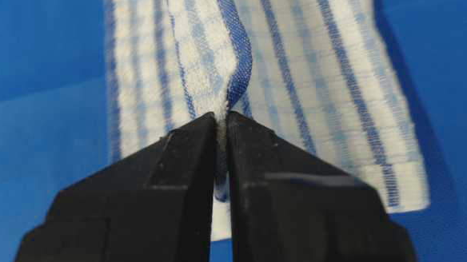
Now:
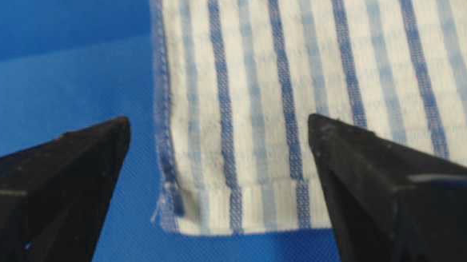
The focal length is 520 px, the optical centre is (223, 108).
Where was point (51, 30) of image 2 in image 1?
[15, 74]
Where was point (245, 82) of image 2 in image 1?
[185, 108]
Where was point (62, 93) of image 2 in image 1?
[25, 129]
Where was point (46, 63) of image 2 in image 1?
[10, 103]
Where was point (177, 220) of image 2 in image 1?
hidden
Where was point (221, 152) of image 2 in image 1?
hidden
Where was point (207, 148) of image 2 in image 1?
hidden
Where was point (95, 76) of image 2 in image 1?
[54, 111]
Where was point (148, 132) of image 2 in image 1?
[100, 158]
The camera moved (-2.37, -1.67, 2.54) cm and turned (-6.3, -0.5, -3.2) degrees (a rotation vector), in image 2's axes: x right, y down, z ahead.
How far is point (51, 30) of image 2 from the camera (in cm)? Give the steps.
In image 1: (15, 74)
Lens distortion: small
With the camera's turn undone = (15, 74) rotated by (6.3, 0.5, 3.2) degrees = (21, 5)
Disparity in x = 21 - 51 = -30 px
Pixels from centre = 21 - 223 = -202 px
Depth = (focal length · move right - pixels from centre · move ahead) / disparity = (520 · (-2.37) - (-202) · 2.54) / (-30) = (-1232.4 - (-513.08)) / (-30) = -719.32 / (-30) = 24.0 cm
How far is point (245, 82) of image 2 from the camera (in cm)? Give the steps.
In image 1: (185, 108)
Lens distortion: small
With the camera's turn undone = (185, 108) rotated by (6.3, 0.5, 3.2) degrees = (191, 49)
Disparity in x = 191 - 245 = -54 px
Pixels from centre = 191 - 223 = -32 px
Depth = (focal length · move right - pixels from centre · move ahead) / disparity = (520 · (-2.37) - (-32) · 2.54) / (-54) = (-1232.4 - (-81.28)) / (-54) = -1151.12 / (-54) = 21.3 cm
